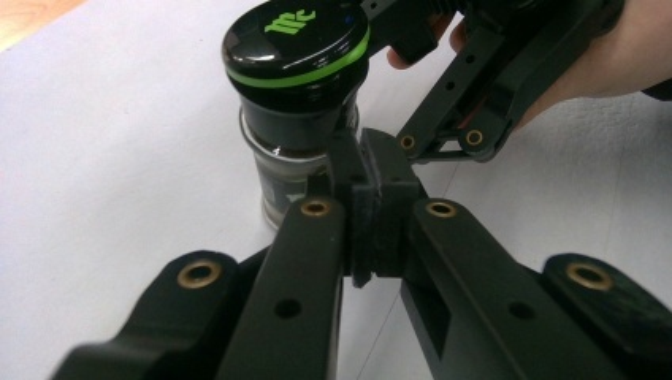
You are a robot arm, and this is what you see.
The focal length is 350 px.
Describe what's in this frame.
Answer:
A black gripper with its fingers together is in front of a small clear jar with a black and green lid on a white surface, while a second black gripper reaches in from the upper right next to a person's hand.
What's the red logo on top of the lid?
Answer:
The logo is green, not red.
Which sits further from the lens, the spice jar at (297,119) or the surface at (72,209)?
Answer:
the surface at (72,209)
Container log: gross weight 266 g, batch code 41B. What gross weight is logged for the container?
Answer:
The logged gross weight is 266 g.
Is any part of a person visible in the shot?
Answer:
Yes, part of a person's hand shows at the upper right.
